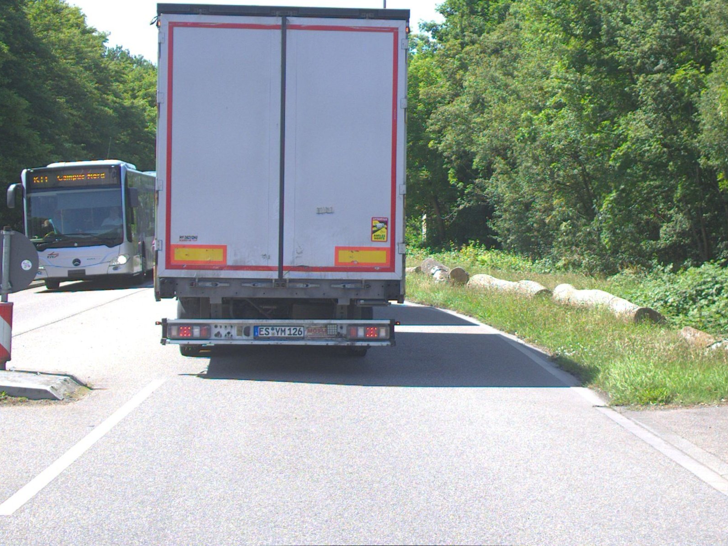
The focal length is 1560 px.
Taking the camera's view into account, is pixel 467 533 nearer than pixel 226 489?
Yes

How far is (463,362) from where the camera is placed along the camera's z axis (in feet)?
59.5

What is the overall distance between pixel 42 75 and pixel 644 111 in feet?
134

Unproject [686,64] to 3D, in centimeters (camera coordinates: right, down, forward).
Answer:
(786, -504, 3790)

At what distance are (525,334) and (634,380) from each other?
8265mm

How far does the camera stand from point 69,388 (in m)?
13.8

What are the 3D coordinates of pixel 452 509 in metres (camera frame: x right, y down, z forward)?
(0.49, 1.30, 8.64)

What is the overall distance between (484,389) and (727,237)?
2694 cm

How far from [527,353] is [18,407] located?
788cm

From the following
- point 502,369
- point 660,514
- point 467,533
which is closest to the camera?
point 467,533

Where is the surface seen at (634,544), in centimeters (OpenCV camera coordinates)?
(136, 136, 785)

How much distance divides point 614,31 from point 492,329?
54.3 feet

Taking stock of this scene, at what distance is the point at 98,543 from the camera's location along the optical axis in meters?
7.58

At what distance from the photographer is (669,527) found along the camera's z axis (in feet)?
27.3

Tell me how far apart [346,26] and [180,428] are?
5.06 m

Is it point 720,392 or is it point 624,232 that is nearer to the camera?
point 720,392

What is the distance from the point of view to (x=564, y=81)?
125 ft

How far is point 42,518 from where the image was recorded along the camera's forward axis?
829cm

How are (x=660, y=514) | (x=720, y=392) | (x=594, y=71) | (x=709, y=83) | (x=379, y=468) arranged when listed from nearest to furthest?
(x=660, y=514) → (x=379, y=468) → (x=720, y=392) → (x=709, y=83) → (x=594, y=71)

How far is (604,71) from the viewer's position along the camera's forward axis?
130 ft

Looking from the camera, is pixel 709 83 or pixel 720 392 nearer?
pixel 720 392

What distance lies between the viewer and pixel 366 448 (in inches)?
434

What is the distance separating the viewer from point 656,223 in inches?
1714
